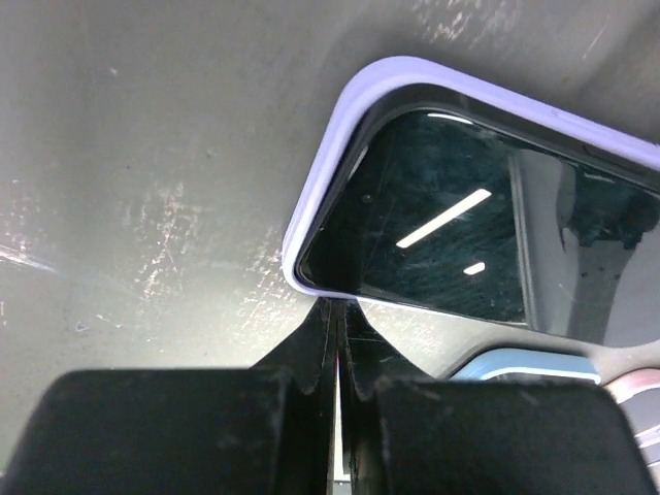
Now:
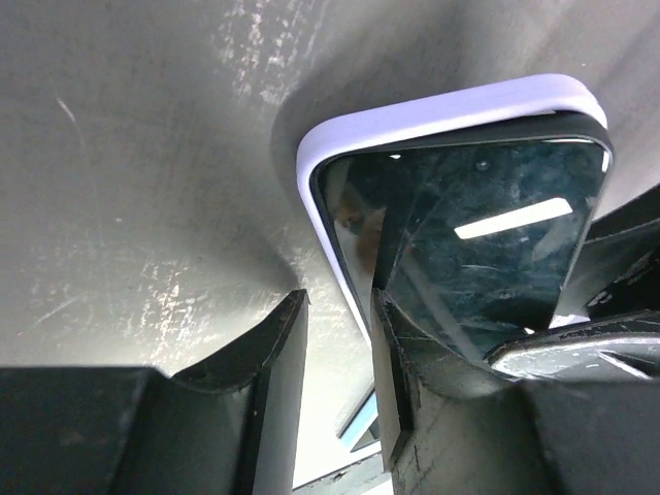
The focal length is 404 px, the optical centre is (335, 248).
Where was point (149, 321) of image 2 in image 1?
[149, 216]
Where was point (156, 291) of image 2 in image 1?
[157, 181]
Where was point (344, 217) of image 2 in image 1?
moved
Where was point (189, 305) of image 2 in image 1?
[195, 214]
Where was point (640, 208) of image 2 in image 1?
moved
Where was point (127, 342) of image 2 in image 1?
[127, 235]
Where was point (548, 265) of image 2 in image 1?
moved
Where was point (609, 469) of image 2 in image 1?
on the gripper
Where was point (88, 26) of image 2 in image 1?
out of view
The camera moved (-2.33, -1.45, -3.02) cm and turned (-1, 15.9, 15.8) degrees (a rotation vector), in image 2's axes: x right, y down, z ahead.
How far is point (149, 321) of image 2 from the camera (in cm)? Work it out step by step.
Match in image 1: (149, 216)
Lens distortion: small
Without the rotation = (149, 216) rotated by (1, -15.9, -15.8) degrees = (-14, 282)
Disparity in x = -14 - 149 = -163 px
Pixels from centre = -14 - 335 = -349 px
Depth = (focal length * move right - pixels from centre * move ahead) / disparity = (404 * (-2.33) - (-349) * (-3.02)) / (-163) = (-941.32 - 1053.98) / (-163) = -1995.3 / (-163) = 12.2 cm
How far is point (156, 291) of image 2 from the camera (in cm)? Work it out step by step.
Match in image 1: (157, 181)
Lens distortion: small
Without the rotation = (157, 181) rotated by (1, -15.9, -15.8) degrees = (-16, 239)
Disparity in x = -16 - 156 = -172 px
Pixels from centre = -16 - 335 = -351 px
Depth = (focal length * move right - pixels from centre * move ahead) / disparity = (404 * (-2.33) - (-351) * (-3.02)) / (-172) = (-941.32 - 1060.02) / (-172) = -2001.34 / (-172) = 11.6 cm
